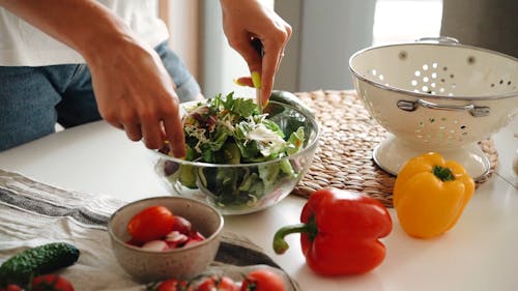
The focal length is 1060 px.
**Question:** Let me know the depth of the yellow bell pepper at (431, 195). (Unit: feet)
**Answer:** 4.3

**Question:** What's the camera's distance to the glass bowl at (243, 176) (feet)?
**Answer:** 4.3

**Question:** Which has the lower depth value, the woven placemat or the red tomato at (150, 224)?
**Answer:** red tomato

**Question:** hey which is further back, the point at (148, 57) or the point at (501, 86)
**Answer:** point at (501, 86)

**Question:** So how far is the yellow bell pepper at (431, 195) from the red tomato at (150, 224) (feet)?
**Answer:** 1.2

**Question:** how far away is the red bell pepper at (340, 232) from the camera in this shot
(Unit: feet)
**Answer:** 4.1

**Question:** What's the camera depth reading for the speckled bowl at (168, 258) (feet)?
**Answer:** 3.8

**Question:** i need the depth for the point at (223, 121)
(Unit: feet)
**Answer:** 4.5

